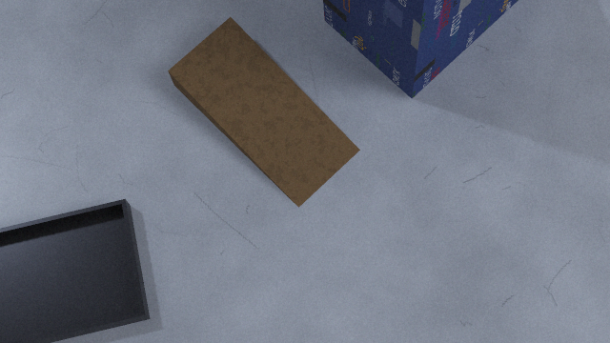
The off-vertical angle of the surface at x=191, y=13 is 90 deg.
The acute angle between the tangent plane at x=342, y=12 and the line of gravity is 0 deg.
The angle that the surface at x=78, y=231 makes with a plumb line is 90 deg.
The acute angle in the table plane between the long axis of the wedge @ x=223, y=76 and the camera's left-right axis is 46 deg.
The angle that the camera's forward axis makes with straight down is 20 deg.
